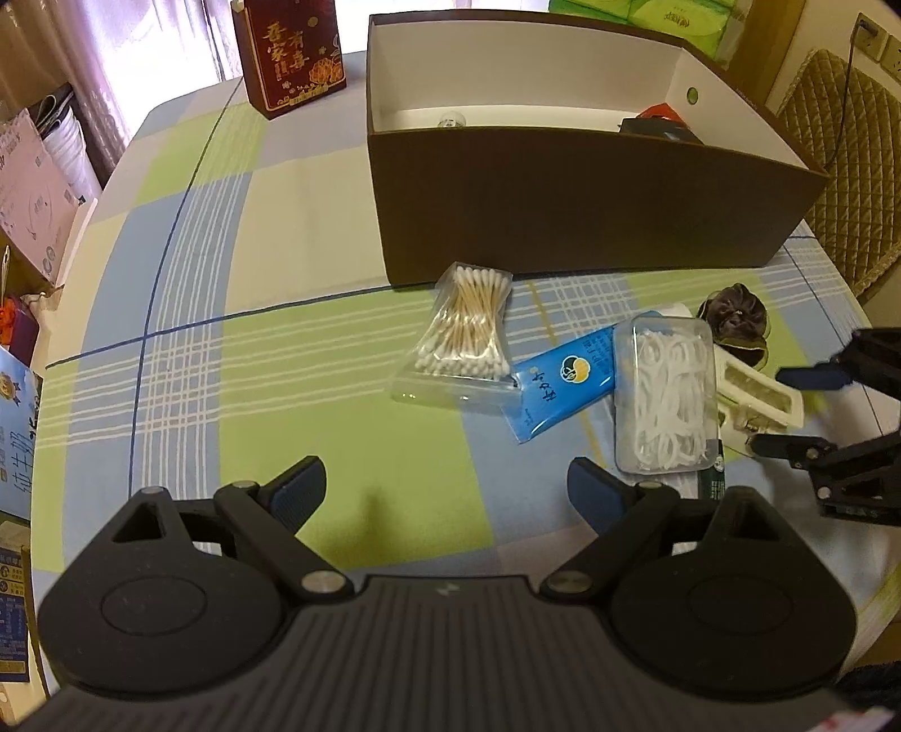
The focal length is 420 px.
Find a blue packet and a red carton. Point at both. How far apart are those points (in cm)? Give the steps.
Blue packet: at (563, 388), depth ≈ 23.7 cm
Red carton: at (293, 50), depth ≈ 32.8 cm
Gap across the image ≈ 40.8 cm
Depth gap = 32.8 − 23.7 = 9.1 cm
Distance = √(gap across the image² + depth gap²) = √(40.8² + 9.1²) = 41.8 cm
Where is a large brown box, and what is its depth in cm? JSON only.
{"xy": [563, 191], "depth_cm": 21.4}
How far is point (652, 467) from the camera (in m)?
0.20
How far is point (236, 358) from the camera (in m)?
0.25
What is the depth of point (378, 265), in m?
0.29
